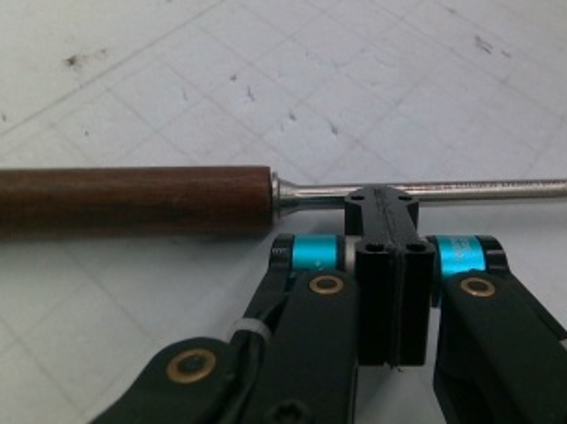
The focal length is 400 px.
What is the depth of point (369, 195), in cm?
9.3
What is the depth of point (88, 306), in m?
0.097
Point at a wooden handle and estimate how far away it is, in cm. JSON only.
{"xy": [132, 200], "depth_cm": 9.9}
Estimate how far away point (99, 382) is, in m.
0.090
